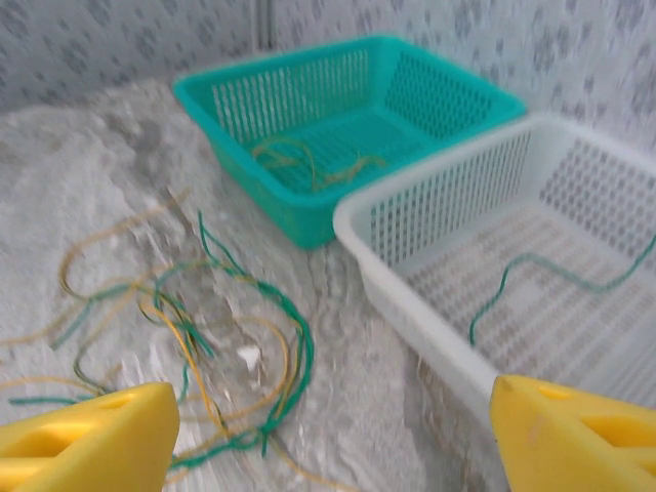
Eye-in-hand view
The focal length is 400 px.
| sensor-to-point [158, 265] distance | 40.1 cm |
| point [110, 150] distance from lens | 52.2 cm |
| distance camera to point [493, 24] | 48.7 cm |
| camera range to point [630, 244] | 43.8 cm |
| point [35, 222] camera range | 42.7 cm |
| depth at point [149, 88] | 64.1 cm |
| point [444, 24] z distance from camera | 53.5 cm |
